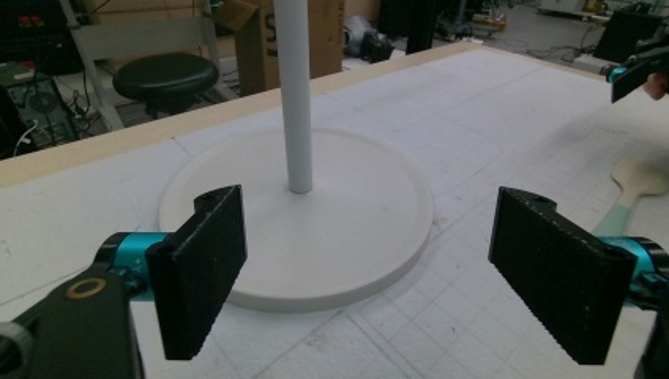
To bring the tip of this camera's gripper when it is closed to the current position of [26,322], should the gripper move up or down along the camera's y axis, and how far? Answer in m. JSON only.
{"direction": "down", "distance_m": 0.017}

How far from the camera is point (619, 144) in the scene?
1.252ft

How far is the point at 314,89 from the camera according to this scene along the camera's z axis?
1.570ft

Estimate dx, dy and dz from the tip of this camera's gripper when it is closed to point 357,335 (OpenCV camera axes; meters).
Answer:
(0.003, 0.073, 0.072)

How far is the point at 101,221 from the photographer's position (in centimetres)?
25.0

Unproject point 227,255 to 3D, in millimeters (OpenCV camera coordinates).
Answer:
(-28, 18, 91)

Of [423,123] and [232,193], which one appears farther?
[423,123]

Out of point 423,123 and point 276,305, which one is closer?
point 276,305

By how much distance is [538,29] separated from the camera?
132.32 inches

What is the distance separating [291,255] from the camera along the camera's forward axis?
215mm

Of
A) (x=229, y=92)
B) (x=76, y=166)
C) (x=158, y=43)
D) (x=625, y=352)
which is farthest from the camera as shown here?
(x=229, y=92)

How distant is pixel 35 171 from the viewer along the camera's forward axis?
0.302 meters

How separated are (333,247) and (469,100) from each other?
0.350 metres

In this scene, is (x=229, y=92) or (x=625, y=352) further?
(x=229, y=92)

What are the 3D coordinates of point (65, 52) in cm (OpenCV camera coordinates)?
(-155.8, -79.0, 197.2)

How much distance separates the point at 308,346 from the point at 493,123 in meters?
0.352

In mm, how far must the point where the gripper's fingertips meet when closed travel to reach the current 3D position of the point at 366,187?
167

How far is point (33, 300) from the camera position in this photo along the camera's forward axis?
0.193 metres

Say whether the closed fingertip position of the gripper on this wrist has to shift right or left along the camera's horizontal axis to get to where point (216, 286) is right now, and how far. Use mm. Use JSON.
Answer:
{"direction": "left", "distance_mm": 39}

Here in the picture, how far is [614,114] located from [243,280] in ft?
1.695

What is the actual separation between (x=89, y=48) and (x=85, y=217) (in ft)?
5.557

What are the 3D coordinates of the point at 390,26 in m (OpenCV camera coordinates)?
(0.498, -1.407, 2.946)

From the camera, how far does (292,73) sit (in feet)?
0.701

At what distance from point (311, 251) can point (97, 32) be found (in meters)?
1.817

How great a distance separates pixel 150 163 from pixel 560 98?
1.766 ft

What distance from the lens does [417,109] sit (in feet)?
1.436

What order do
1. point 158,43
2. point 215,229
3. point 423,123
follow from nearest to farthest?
point 215,229
point 423,123
point 158,43
